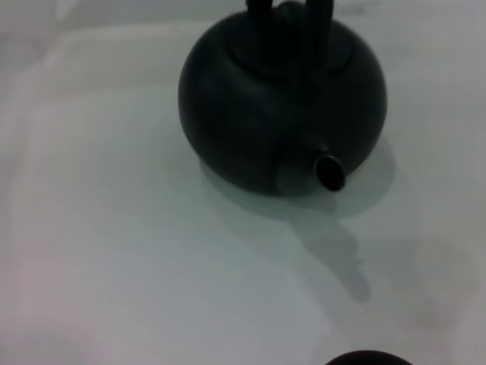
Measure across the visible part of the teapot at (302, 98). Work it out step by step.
True size ≈ 12.9 cm
Opposite edges: (178, 98), (386, 98)
Size in the image = 386 - 178 = 208 px
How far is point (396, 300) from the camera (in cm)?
26.9
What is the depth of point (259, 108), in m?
0.254
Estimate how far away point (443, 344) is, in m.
0.253
